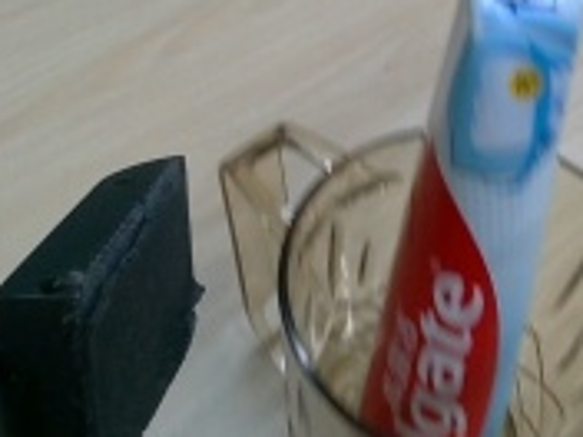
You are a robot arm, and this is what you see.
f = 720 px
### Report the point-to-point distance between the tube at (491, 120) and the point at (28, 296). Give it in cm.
~8.4 cm.

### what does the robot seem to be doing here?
it seems to be putting the toothpaste into the mug or taking it out.

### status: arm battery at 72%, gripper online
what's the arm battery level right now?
72%

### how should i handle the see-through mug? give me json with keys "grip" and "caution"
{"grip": "hold it gently by the handle or around the body", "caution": "it looks like glass, so don't squeeze hard or knock it over"}

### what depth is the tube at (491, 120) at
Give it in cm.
~12.3 cm.

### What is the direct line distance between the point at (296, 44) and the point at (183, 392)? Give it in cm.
~16.6 cm.

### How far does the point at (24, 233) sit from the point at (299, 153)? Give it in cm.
~10.3 cm.

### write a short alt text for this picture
a red, white and blue colgate toothpaste package at a clear, amber-tinted mug on a light wooden surface.

